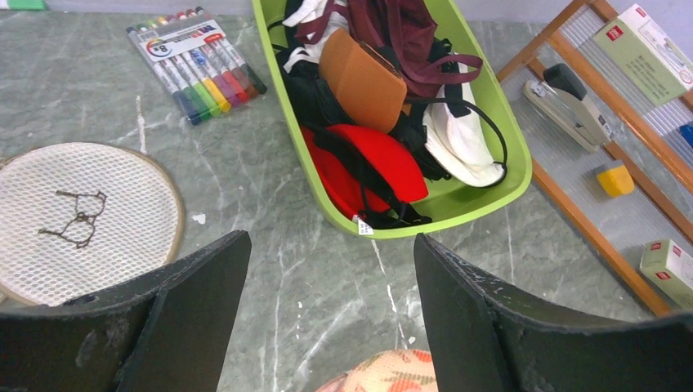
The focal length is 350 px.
1. Along the direction of approach, how far does the marker pack at (196, 65) lie ahead of the tips?
Options: 0.297 meters | 0.114 meters | 0.184 meters
0.297 meters
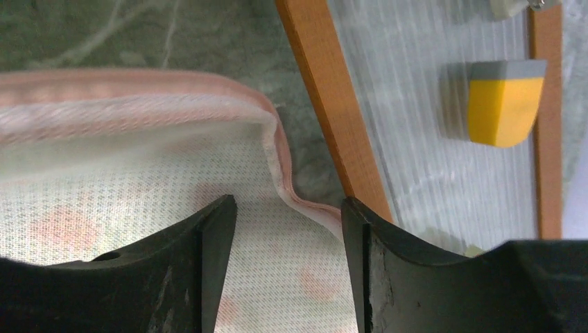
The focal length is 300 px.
2. Along the direction of approach, how far does the yellow-and-grey block lie ahead of the tips?
Options: 0.108 meters | 0.198 meters | 0.361 meters | 0.059 meters
0.059 meters
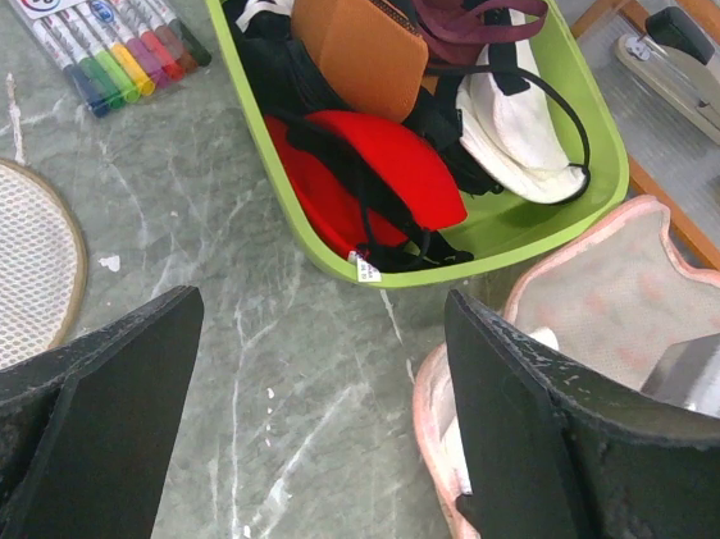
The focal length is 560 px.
3. Along the direction of approach, how far does the bag lid at (636, 296) lie ahead of the tips?
Options: 0.096 meters | 0.183 meters
0.183 meters
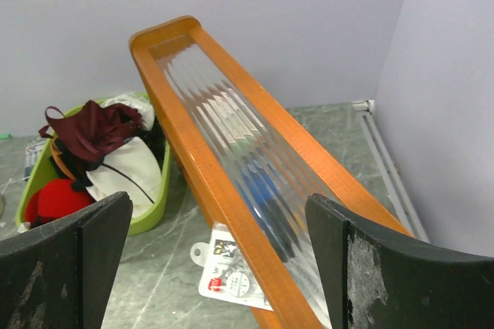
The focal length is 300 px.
4. Along the direction of approach, how far does the wooden rack at (219, 205) lie ahead of the tips?
Options: 0.043 meters | 0.067 meters
0.043 meters
